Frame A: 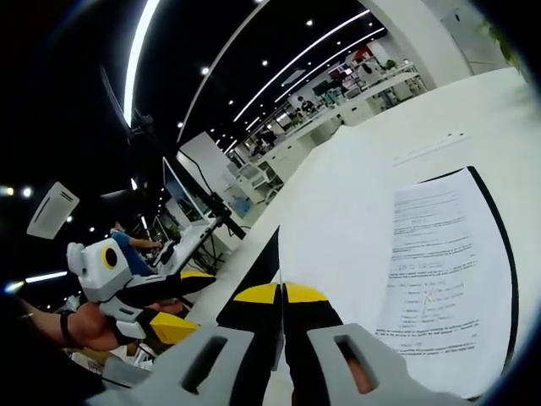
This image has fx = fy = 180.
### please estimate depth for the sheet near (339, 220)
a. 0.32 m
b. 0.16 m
a

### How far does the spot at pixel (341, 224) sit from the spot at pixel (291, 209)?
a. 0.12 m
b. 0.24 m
b

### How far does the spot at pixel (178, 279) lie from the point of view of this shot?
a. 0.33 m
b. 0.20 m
b

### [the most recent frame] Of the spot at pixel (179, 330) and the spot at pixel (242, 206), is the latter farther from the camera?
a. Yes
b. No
a

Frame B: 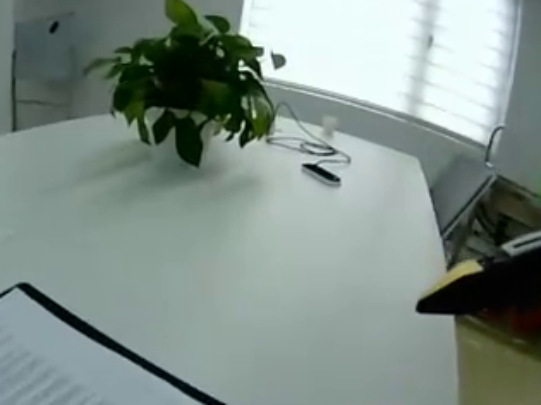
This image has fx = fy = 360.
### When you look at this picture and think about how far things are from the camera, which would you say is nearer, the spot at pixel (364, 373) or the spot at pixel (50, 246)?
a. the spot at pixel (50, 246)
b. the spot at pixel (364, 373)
b

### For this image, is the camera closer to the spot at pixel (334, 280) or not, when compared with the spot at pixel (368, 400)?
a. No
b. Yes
a

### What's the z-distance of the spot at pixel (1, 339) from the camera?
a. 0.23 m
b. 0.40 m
a

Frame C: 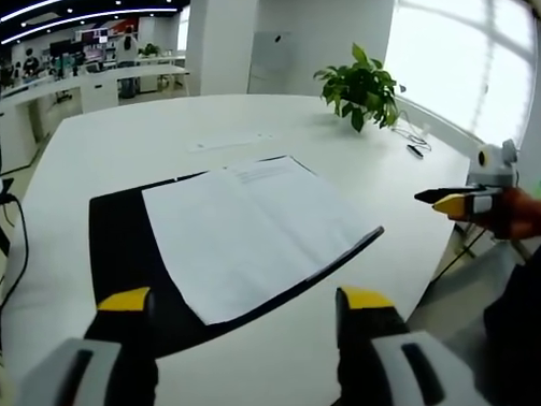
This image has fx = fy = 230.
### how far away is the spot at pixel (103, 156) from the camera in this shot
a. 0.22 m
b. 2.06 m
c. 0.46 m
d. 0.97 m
c

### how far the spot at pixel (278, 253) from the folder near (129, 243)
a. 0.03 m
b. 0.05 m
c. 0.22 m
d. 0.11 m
c

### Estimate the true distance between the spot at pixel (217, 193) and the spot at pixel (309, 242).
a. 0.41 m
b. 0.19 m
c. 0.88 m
b

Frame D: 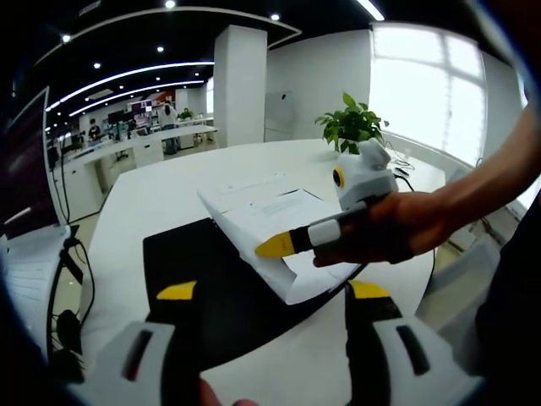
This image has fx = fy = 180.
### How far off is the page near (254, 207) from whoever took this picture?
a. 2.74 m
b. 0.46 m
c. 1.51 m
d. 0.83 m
b

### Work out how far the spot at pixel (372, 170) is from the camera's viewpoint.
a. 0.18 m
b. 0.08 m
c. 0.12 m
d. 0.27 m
a

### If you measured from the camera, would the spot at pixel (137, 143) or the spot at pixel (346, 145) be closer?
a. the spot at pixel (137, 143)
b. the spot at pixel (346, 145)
b

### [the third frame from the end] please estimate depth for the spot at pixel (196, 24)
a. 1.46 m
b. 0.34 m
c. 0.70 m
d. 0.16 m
c

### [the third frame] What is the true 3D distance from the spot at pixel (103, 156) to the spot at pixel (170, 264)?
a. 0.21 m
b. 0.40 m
b

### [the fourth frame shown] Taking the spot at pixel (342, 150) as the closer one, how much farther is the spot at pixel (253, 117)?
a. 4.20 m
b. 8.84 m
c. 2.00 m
c

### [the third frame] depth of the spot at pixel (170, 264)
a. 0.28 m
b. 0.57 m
a

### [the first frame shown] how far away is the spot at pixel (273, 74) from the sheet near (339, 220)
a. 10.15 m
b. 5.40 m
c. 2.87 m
b

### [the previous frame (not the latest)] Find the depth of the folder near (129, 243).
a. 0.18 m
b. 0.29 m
b

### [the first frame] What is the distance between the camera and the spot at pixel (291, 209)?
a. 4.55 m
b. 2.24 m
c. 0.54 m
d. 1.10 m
c

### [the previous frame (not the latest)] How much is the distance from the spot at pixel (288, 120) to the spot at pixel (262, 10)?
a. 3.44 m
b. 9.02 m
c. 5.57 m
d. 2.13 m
a

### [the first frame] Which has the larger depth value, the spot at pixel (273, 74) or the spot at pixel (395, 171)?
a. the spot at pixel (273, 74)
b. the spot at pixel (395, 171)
a

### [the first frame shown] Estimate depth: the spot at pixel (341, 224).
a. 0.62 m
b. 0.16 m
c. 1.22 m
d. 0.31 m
d

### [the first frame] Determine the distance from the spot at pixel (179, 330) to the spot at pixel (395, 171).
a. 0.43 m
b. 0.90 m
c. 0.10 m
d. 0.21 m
a

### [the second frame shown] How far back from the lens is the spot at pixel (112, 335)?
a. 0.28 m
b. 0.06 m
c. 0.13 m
a

